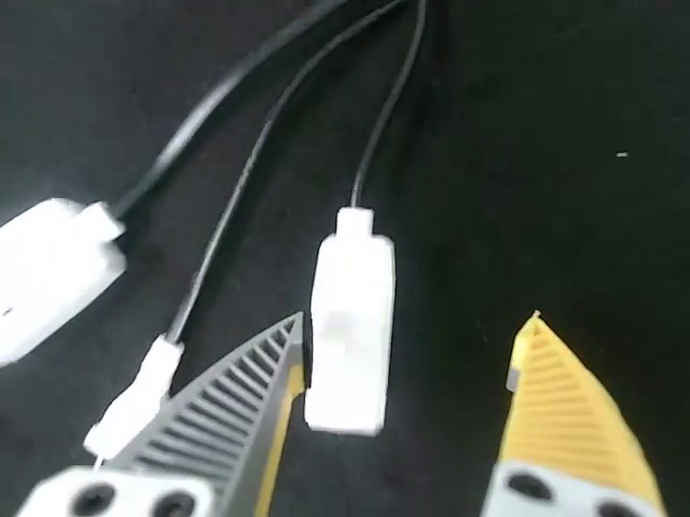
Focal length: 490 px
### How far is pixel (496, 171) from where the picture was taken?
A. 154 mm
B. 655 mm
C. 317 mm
A. 154 mm

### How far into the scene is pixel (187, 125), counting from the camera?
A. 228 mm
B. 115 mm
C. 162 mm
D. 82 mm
C. 162 mm

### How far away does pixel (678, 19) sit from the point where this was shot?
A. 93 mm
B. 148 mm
B. 148 mm

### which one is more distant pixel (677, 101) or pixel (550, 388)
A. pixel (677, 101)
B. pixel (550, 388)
A. pixel (677, 101)

